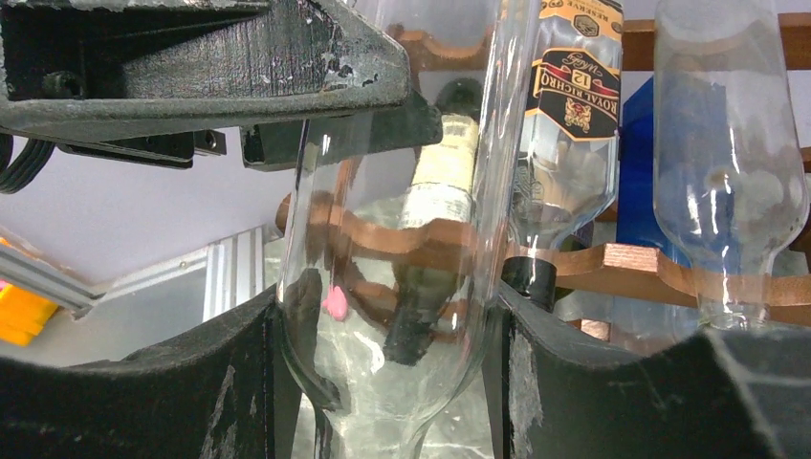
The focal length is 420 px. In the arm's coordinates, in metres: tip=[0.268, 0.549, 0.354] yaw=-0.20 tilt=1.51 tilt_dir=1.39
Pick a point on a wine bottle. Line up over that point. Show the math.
Wine bottle: pixel (437, 198)
Spot straight below the gripper: (396, 279)
Error right in the picture ≈ 0.023 m
Error up in the picture ≈ -0.006 m, after correcting for the viewing angle (in raw pixels, the point is above the landing spot)
Picture right, in the arm's axes = (cos(yaw), sin(yaw)) = (cos(-0.20), sin(-0.20)) = (0.980, -0.199)
Picture up, in the arm's axes = (-sin(yaw), cos(yaw)) = (0.199, 0.980)
Move = error right × picture right + error up × picture up = 0.023 × (0.980, -0.199) + (-0.006) × (0.199, 0.980) = (0.021, -0.010) m
New position = tip + move = (0.268, 0.549) + (0.021, -0.010) = (0.289, 0.539) m
Length of the move = √(0.021² + (-0.010)²) = 0.023 m
Lined up before moving (within 0.02 m)? 0.023 ≥ 0.02, so no
